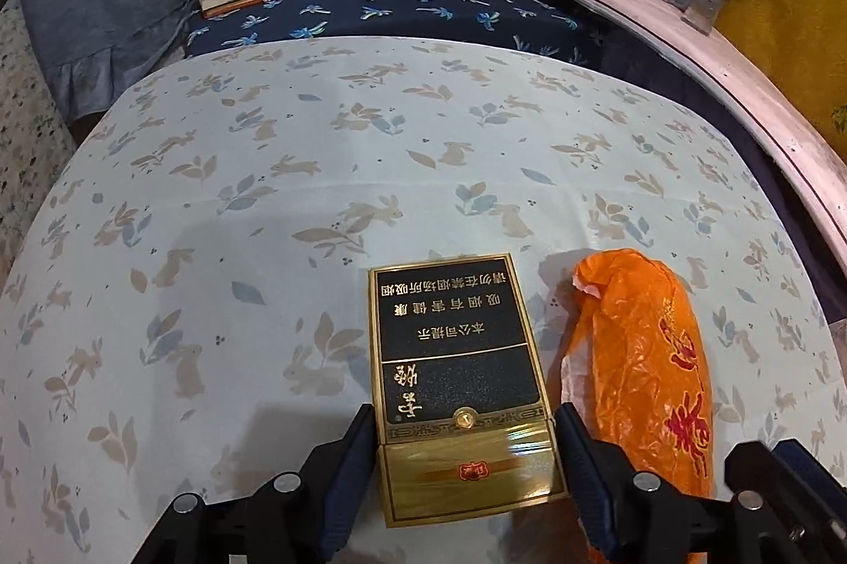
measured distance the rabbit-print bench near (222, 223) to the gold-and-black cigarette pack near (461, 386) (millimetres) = 141
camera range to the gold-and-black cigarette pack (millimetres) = 115
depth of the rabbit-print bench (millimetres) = 151
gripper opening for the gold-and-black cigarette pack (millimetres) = 54
